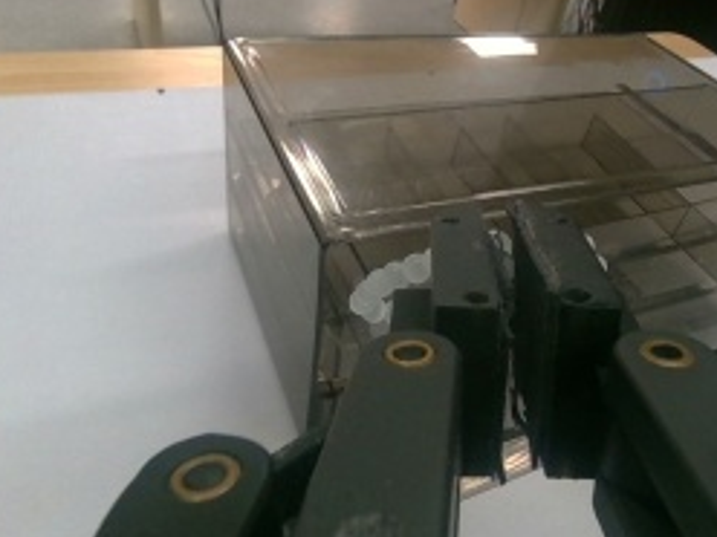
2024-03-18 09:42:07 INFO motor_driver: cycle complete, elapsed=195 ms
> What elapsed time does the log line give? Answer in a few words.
195 ms
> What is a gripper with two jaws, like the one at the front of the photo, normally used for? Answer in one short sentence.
It is used to grasp and hold objects.
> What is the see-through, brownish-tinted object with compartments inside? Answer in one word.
Box
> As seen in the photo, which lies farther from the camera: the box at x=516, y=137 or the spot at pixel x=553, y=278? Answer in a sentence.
It would be the box at x=516, y=137.
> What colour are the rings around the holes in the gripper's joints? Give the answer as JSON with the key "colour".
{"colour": "gold"}
